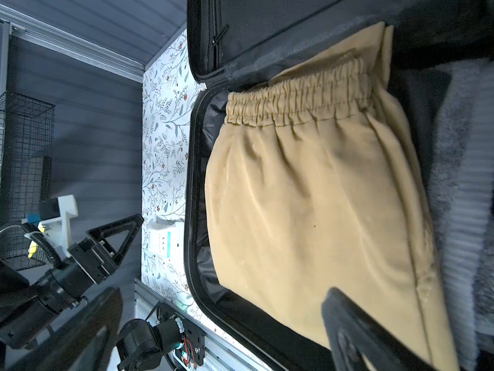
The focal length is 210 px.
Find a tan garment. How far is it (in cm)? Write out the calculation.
Location: (318, 219)
Opposite edges: (209, 238), (424, 195)
Apparent span = √((424 - 209)² + (238 - 195)²) = 219 px
Physical span ≈ 23.4 cm
Distance from the camera = focal length · physical span / apparent span = 210 · 23.4 / 219 = 22.4 cm
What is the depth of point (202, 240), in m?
0.358
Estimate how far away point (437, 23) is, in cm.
16.1
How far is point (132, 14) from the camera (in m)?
0.578
